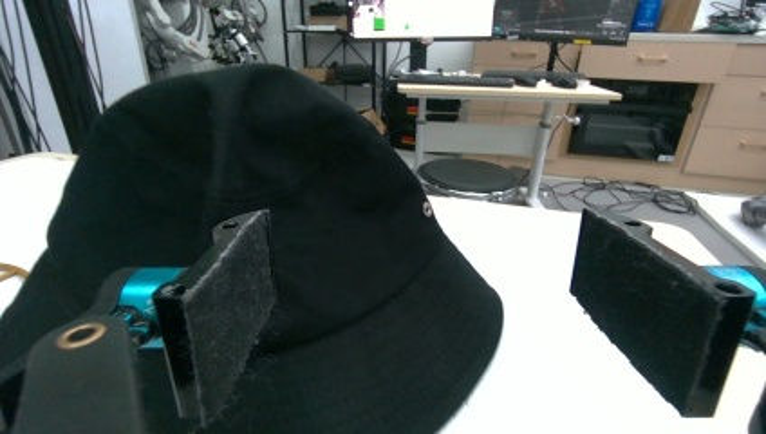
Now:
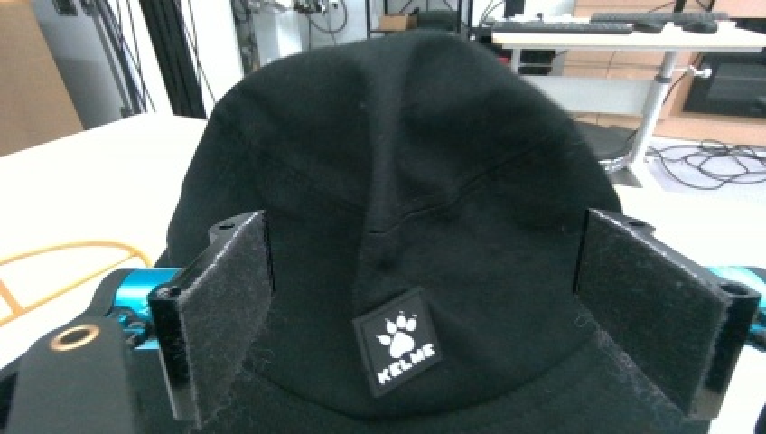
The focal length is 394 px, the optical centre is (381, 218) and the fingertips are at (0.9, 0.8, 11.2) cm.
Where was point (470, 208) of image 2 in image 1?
[310, 197]
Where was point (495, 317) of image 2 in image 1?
[327, 276]
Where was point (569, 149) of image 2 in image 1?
[373, 147]
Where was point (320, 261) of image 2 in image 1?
[187, 243]
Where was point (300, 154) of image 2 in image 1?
[171, 158]
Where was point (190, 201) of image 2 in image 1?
[72, 201]
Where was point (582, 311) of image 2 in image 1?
[397, 270]
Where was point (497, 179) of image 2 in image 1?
[329, 174]
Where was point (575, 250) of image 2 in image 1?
[391, 225]
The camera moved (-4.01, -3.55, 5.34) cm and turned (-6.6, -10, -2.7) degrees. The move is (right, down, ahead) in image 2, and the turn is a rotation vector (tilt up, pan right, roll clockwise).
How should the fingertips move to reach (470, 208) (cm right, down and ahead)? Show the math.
Same point in image 1: (310, 197)
Lens distortion: small
Corrected for the turn = (310, 197) rotated by (6.6, 10, 2.7) degrees = (381, 150)
Shift in x = 381 − 470 = -89 px
Pixels from centre = 381 − 381 = 0 px
Depth = (focal length × move right − pixels from centre × move ahead) / shift = (394 × (-4.01) − 0 × 5.34) / (-89) = (-1579.94 − 0) / (-89) = -1579.94 / (-89) = 17.8 cm
Right of the camera = (x − centre x) × depth / focal length = (470 − 381) × 17.8 / 394 = 4.0 cm
Down from the camera = (y − centre y) × depth / focal length = (208 − 218) × 17.8 / 394 = -0.5 cm
Offset = (right, down, depth) − fingertips = (4.0, -0.5, 17.8) − (0.9, 0.8, 11.2) = (3.1, -1.3, 6.6) cm
Would the fingertips close on that exact spot? no
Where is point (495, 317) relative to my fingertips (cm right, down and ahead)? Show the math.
Same point in image 1: (327, 276)
Lens distortion: small
Corrected for the turn = (327, 276) rotated by (6.6, 10, 2.7) degrees = (395, 229)
Shift in x = 395 − 495 = -100 px
Pixels from centre = 395 − 381 = 14 px
Depth = (focal length × move right − pixels from centre × move ahead) / shift = (394 × (-4.01) − 14 × 5.34) / (-100) = (-1579.94 − 74.76) / (-100) = -1654.7 / (-100) = 16.5 cm
Right of the camera = (x − centre x) × depth / focal length = (495 − 381) × 16.5 / 394 = 4.8 cm
Down from the camera = (y − centre y) × depth / focal length = (317 − 218) × 16.5 / 394 = 4.1 cm
Offset = (right, down, depth) − fingertips = (4.8, 4.1, 16.5) − (0.9, 0.8, 11.2) = (3.9, 3.3, 5.3) cm
Would the fingertips close on that exact spot? no
